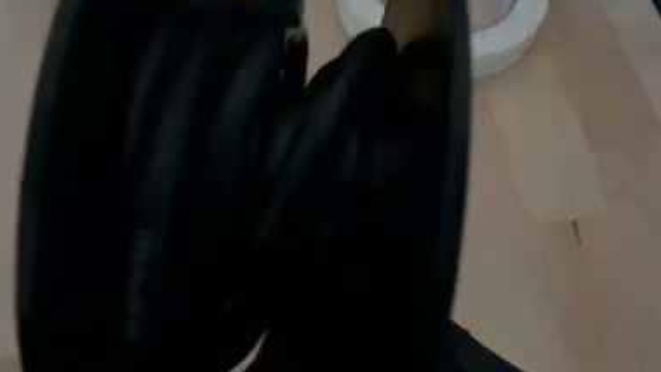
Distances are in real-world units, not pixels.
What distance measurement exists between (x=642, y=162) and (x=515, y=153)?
0.060m

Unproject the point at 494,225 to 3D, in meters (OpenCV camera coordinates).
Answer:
(0.072, 0.017, 0.252)

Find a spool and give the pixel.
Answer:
(249, 172)

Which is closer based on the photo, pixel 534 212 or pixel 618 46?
pixel 534 212

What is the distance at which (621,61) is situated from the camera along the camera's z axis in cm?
30.4

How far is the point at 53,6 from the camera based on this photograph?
307 millimetres

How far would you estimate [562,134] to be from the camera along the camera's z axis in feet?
0.913

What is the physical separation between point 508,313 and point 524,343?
0.013m

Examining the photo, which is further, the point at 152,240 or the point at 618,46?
the point at 618,46

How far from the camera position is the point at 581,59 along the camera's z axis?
30.3 centimetres

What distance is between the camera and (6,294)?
0.741 feet

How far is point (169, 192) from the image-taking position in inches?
2.96

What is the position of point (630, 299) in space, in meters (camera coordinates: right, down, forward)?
(0.125, 0.047, 0.238)

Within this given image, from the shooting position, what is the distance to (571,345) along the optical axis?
22.8 centimetres

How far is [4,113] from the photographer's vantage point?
0.269 metres

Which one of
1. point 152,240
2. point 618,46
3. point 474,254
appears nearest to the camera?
point 152,240

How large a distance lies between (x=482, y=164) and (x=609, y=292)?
0.077 meters

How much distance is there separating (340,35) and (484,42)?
0.074 meters
